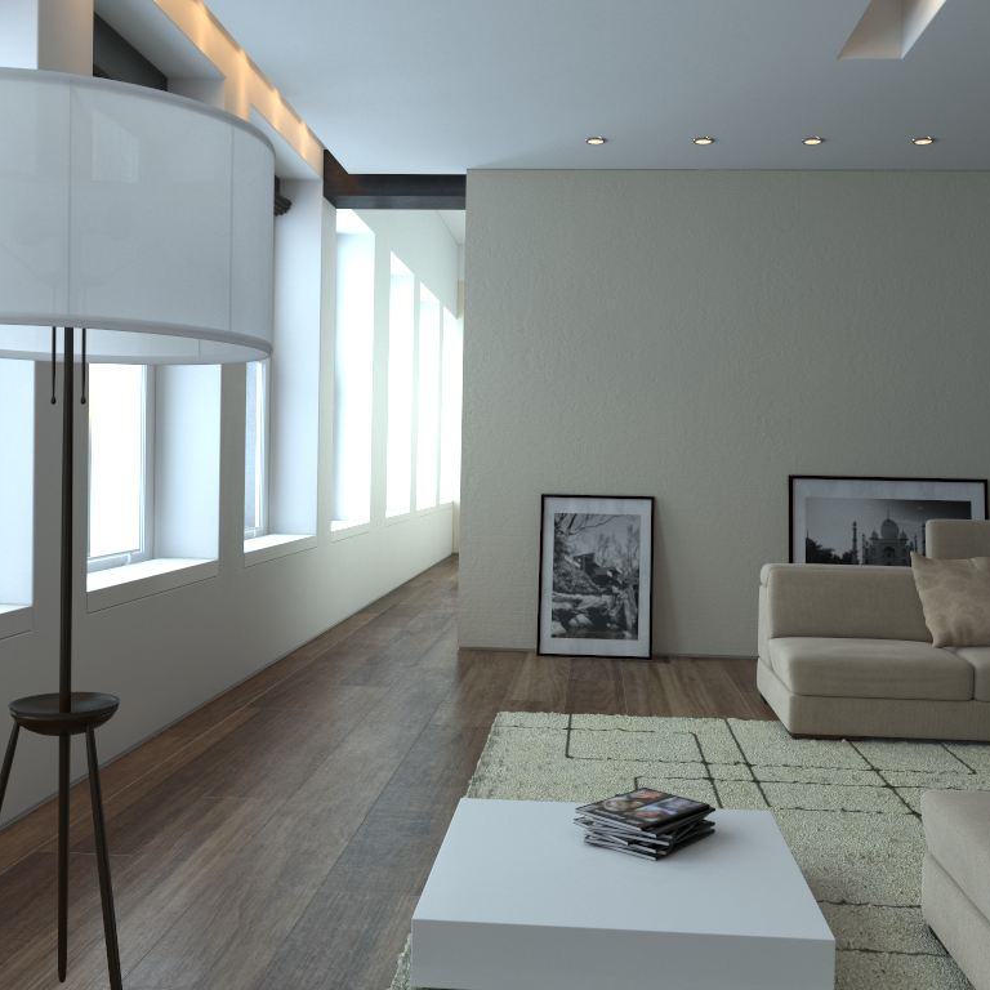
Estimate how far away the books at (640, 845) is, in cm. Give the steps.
Opposite edges: (583, 837), (711, 834)
Real span ≈ 34.1 cm
Span in the image = √((711 − 583)² + (837 − 834)²) = 128 px
Focal length ≈ 1140 px
Distance from the camera = focal length × real span / span in the image = 1140 × 34.1 / 128 = 303.7 cm
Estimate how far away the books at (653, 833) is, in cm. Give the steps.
Opposite edges: (575, 821), (713, 825)
Real span ≈ 36.8 cm
Span in the image = √((713 − 575)² + (825 − 821)²) = 138 px
Distance from the camera = focal length × real span / span in the image = 1140 × 36.8 / 138 = 304.0 cm
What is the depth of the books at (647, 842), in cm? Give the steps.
Opposite edges: (584, 837), (713, 832)
Real span ≈ 34.3 cm
Span in the image = √((713 − 584)² + (837 − 832)²) = 129 px
Distance from the camera = focal length × real span / span in the image = 1140 × 34.3 / 129 = 303.1 cm
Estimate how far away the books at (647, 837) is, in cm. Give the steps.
Opposite edges: (586, 830), (714, 827)
Real span ≈ 34.1 cm
Span in the image = √((714 − 586)² + (830 − 827)²) = 128 px
Distance from the camera = focal length × real span / span in the image = 1140 × 34.1 / 128 = 303.7 cm
